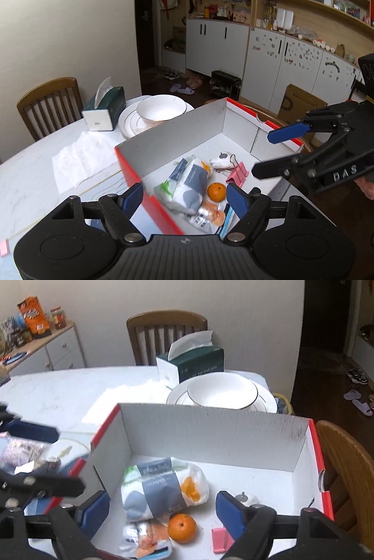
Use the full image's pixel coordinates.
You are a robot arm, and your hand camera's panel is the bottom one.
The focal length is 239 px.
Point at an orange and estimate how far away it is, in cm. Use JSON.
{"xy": [182, 528], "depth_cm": 27.2}
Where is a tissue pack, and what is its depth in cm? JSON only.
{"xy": [159, 490], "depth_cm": 28.2}
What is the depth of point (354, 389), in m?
1.70
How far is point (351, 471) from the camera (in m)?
0.32
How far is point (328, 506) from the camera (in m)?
0.18
